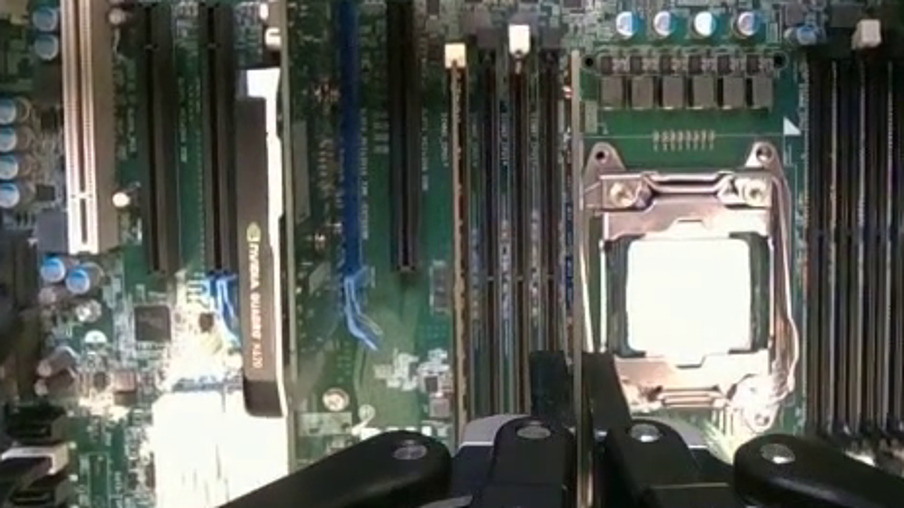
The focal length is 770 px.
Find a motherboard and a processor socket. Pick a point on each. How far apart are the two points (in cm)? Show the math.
Motherboard: pixel (348, 150), depth ≈ 25.4 cm
Processor socket: pixel (695, 322), depth ≈ 26.1 cm
Difference across the image ≈ 13.0 cm
Depth difference = 26.1 - 25.4 = 0.7 cm
Straight-line distance = √(difference across the image² + depth difference²) = √(13.0² + 0.7²) = 13.0 cm
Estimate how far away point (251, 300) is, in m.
0.19
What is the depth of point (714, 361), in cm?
26.3
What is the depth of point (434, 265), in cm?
26.3
